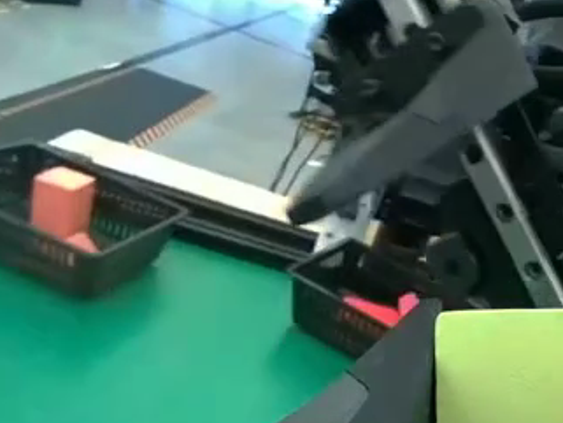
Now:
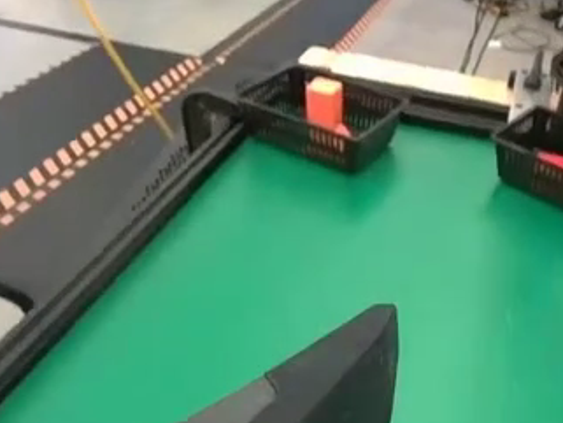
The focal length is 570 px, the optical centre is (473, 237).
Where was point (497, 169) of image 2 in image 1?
[291, 310]
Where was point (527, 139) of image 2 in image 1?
[332, 277]
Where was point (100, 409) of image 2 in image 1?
out of view
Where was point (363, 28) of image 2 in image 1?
[172, 126]
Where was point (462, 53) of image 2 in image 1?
[274, 170]
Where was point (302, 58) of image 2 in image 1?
[58, 140]
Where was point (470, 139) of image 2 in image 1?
[264, 269]
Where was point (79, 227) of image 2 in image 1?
out of view
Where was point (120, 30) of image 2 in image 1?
out of view
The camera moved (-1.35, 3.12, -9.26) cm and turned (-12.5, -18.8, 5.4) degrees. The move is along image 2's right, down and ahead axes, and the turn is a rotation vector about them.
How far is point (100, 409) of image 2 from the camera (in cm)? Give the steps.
Same point in image 1: out of view, so can't triangulate
Estimated depth ~ 35.6 cm
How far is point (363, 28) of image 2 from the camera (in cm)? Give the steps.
Same point in image 1: (172, 126)
Lens distortion: small
Without the rotation = (172, 126) rotated by (12.5, 18.8, -5.4) degrees = (358, 29)
Shift in x = 358 - 363 = -5 px, too small to triangulate
Estimated depth ~ 308.1 cm
